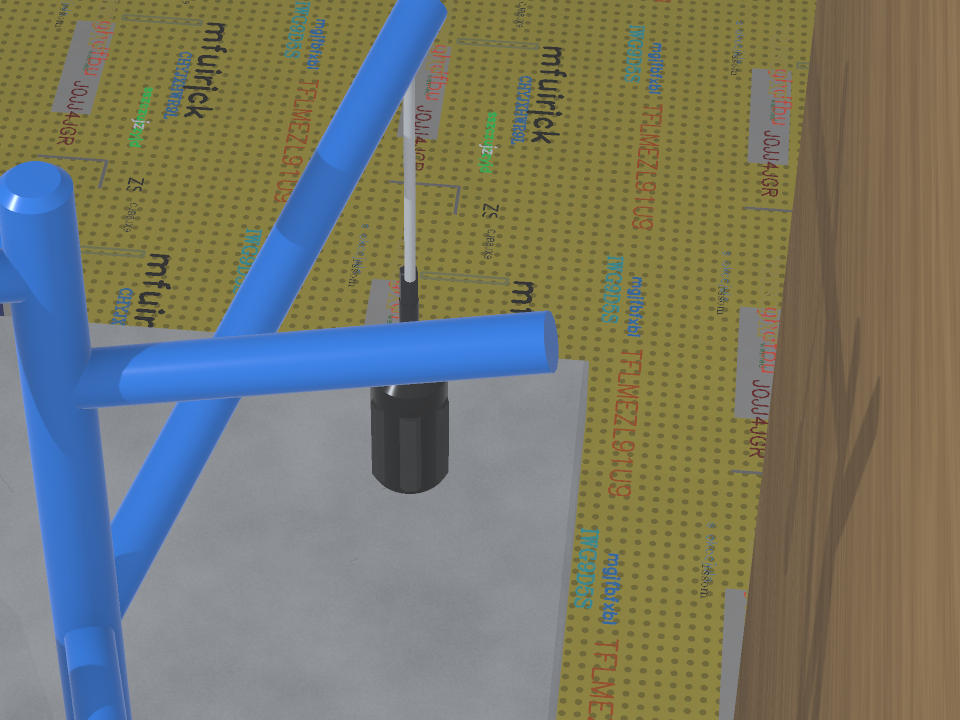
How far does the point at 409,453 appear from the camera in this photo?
0.777 metres

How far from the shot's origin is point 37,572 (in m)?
1.055

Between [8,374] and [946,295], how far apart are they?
69.5 centimetres

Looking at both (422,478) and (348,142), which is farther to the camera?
(422,478)

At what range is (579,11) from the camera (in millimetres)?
2700

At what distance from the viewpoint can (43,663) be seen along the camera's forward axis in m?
1.027

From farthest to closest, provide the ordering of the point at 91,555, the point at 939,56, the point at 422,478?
1. the point at 422,478
2. the point at 91,555
3. the point at 939,56

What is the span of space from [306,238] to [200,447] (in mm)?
53

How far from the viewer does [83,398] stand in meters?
0.570

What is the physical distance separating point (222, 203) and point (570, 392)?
143.1 cm

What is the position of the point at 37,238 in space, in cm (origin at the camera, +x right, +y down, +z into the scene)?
(-7.8, -2.1, 54.0)

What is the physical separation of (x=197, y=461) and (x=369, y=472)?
451 mm

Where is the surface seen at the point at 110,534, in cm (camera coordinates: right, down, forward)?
(-7.3, 3.4, 60.6)

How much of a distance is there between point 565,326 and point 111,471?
1.354 meters

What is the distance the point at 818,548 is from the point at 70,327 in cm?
26.2

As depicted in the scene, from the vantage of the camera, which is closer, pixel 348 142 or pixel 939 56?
pixel 939 56

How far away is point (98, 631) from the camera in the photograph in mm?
616

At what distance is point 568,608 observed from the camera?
7.297 ft

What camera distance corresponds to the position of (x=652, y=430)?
2.349 m

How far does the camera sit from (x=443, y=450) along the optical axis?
2.568 feet

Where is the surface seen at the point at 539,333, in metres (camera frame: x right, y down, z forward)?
(0.011, -0.005, 0.547)

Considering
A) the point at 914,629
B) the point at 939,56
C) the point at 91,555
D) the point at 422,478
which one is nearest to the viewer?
the point at 914,629
